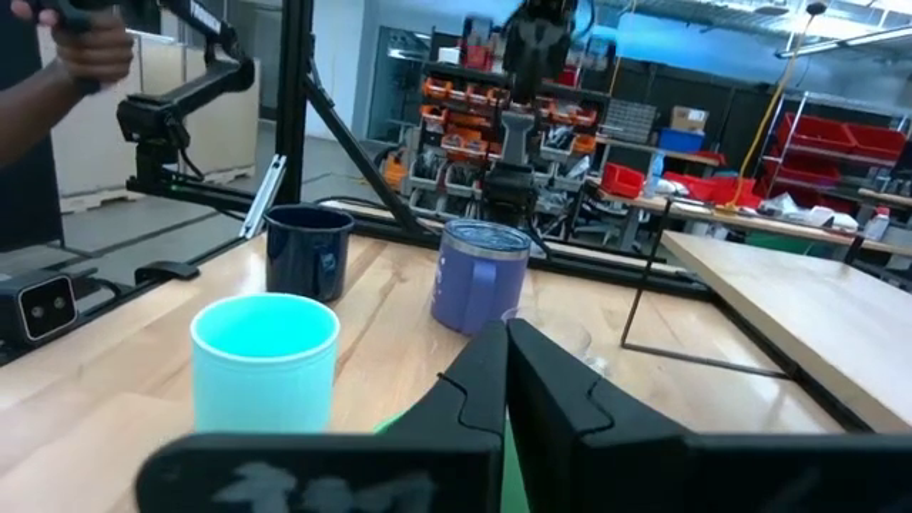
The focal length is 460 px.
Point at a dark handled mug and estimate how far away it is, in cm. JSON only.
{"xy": [292, 254], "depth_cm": 48.2}
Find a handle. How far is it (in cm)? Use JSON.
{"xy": [479, 304], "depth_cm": 46.6}
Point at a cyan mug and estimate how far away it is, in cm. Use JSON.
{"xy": [264, 334], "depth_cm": 32.2}
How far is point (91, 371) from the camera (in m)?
0.347
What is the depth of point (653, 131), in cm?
423.5
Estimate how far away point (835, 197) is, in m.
3.663
